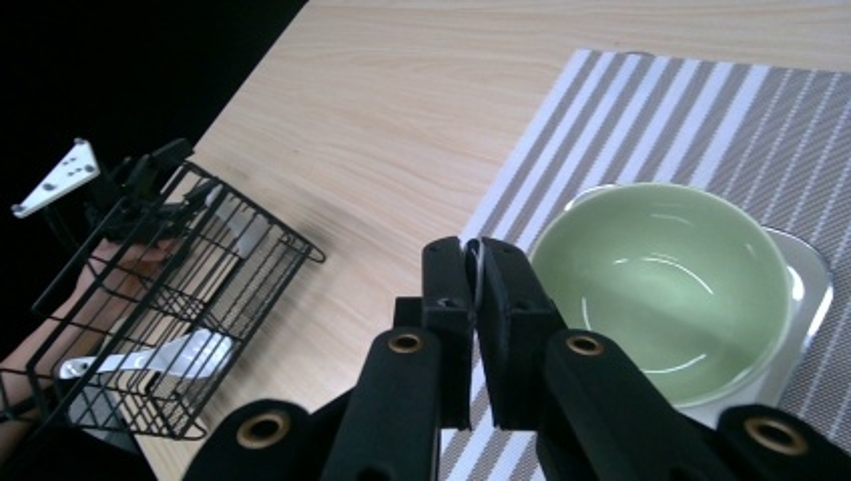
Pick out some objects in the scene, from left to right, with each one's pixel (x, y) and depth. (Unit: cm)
- white plastic utensil: [199, 353], 36.3 cm
- green bowl: [691, 287], 25.8 cm
- striped placemat: [775, 143], 28.9 cm

